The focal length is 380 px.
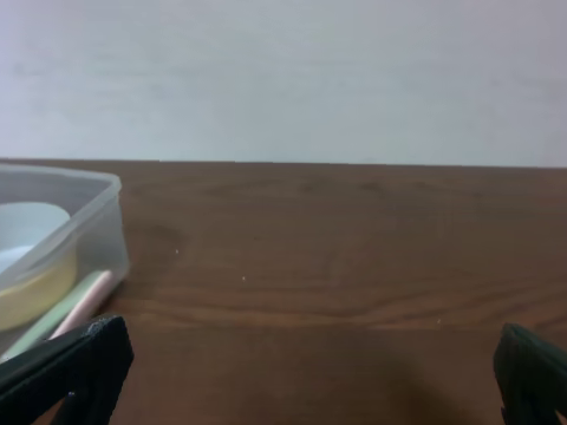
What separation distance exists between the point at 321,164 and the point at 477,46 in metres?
0.28

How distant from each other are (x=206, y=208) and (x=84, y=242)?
21.4 cm

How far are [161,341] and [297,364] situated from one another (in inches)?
4.51

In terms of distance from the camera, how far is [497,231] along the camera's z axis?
436 mm

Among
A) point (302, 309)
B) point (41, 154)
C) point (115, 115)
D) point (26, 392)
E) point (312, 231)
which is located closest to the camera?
point (26, 392)

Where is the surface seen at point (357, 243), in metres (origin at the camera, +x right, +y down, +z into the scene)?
(0.084, 0.036, 0.432)

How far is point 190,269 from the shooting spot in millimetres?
404

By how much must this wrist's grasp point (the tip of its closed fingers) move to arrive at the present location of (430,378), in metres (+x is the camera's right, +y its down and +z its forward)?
(0.103, 0.088, 0.182)

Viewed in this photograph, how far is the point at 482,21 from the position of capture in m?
0.48

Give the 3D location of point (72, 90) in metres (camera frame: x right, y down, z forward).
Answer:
(-0.308, -0.179, 0.576)

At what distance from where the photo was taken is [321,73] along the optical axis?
52.8 cm

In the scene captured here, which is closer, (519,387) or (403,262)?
(519,387)

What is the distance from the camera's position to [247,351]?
30.8 cm

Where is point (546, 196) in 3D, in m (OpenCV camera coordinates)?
(0.363, -0.022, 0.505)

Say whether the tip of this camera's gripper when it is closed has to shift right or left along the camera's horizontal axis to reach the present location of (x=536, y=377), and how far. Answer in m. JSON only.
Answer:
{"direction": "right", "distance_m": 0.045}

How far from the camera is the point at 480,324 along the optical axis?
1.044 ft

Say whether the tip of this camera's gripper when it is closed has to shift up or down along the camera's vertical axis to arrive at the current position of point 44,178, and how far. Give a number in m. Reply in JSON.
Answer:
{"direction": "up", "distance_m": 0.065}

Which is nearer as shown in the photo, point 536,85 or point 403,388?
point 403,388

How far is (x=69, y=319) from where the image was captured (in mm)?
302

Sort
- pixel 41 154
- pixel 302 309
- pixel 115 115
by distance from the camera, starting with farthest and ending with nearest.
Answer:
pixel 41 154
pixel 115 115
pixel 302 309

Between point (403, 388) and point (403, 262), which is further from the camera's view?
point (403, 262)

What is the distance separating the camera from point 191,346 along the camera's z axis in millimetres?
315

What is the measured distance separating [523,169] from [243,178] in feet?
1.45

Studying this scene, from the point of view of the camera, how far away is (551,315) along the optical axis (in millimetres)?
320

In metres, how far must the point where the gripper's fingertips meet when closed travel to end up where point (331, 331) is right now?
0.24

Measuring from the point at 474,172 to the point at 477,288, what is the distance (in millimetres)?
282

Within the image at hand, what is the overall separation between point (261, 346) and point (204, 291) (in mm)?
91
